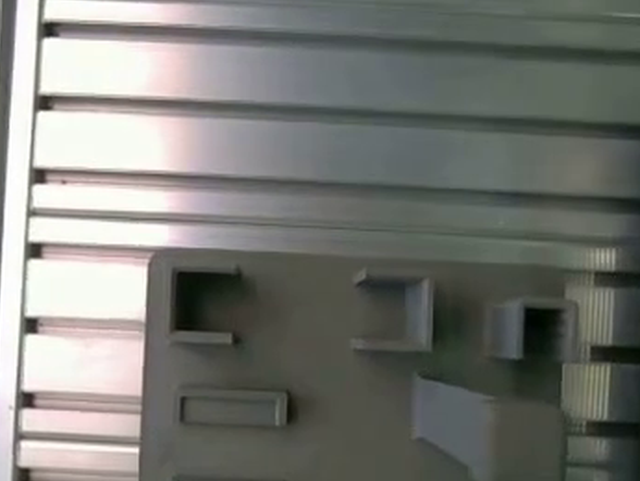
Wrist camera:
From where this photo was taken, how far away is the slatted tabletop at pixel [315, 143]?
approx. 15.8 inches

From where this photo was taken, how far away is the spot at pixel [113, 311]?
approx. 15.0 inches

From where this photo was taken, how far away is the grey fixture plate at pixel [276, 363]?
approx. 14.9 inches

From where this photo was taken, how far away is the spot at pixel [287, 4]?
approx. 16.1 inches

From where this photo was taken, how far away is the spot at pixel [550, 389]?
approx. 15.4 inches

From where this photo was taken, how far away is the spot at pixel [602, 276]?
approx. 16.0 inches

